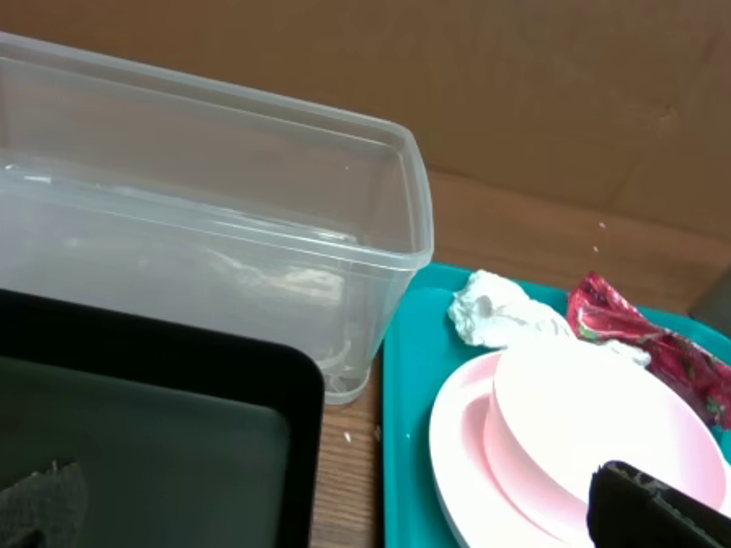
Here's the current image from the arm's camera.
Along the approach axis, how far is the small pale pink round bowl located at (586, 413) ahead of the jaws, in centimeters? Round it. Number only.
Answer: 18
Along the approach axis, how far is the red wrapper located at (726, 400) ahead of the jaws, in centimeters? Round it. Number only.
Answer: 19
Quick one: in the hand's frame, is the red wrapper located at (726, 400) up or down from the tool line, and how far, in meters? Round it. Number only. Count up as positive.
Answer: -0.13
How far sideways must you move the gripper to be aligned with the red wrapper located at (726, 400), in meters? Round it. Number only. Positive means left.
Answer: -0.24
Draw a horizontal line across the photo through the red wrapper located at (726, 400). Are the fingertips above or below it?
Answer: below
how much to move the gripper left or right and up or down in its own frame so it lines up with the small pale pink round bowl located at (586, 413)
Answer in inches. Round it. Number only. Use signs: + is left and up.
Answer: -6, -5
